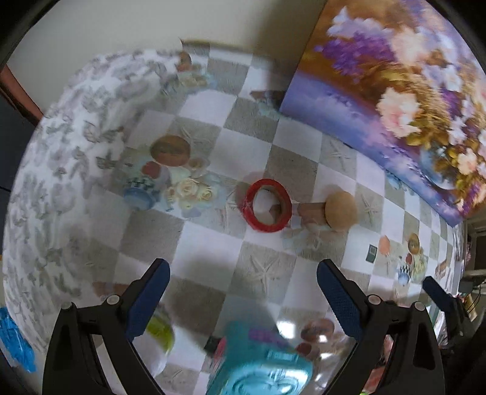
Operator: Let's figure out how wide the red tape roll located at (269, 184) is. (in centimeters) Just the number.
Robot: 5.4
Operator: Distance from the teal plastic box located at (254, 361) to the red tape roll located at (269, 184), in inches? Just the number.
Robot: 6.7
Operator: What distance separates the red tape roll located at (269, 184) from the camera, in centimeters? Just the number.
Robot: 19.9
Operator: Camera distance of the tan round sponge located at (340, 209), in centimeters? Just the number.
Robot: 20.8
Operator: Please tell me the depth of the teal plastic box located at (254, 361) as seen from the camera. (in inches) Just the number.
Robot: 4.1
